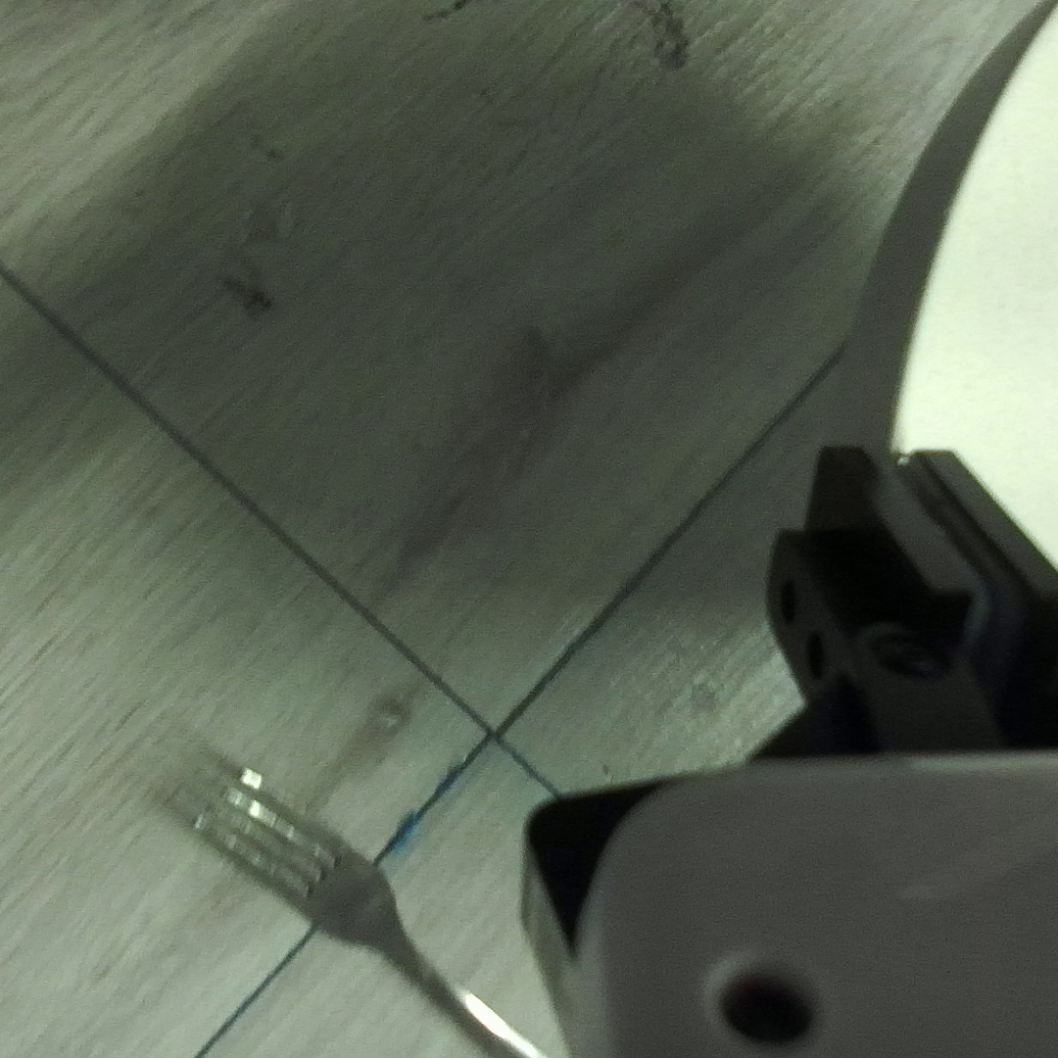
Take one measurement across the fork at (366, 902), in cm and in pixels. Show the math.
Real span ≈ 2.1 cm
Edge pixels: (339, 939), (385, 878)
Span in the image = √((385 − 339)² + (939 − 878)²) = 76 px
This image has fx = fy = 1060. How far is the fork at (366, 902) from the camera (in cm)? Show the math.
Depth = focal length × real span / span in the image = 1060 × 2.1 / 76 = 29.3 cm
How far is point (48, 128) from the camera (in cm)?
26.1
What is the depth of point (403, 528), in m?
0.286
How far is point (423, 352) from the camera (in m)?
0.284
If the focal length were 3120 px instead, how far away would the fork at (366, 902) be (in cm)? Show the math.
Depth = focal length × real span / span in the image = 3120 × 2.1 / 76 = 86.2 cm
